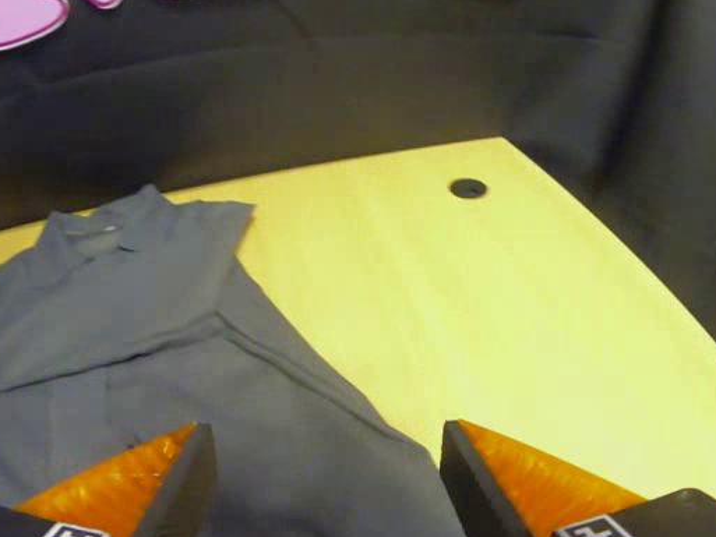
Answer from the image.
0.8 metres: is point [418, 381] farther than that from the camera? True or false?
false
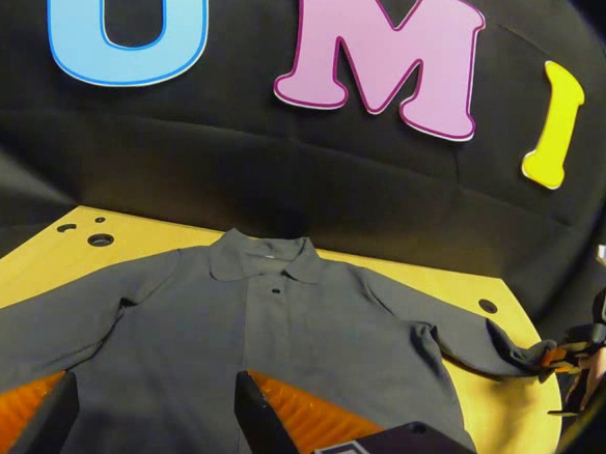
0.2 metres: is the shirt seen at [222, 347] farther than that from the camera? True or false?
true
